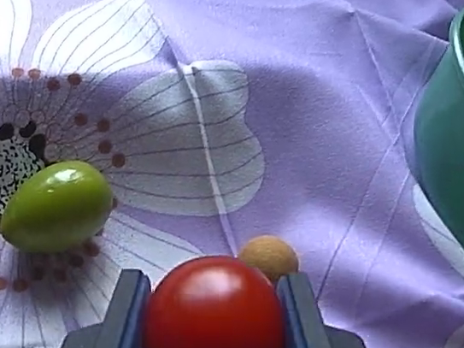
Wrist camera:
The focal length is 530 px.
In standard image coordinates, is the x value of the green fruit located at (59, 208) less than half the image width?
yes
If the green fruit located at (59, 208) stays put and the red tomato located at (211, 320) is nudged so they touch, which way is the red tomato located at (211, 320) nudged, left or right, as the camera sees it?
left
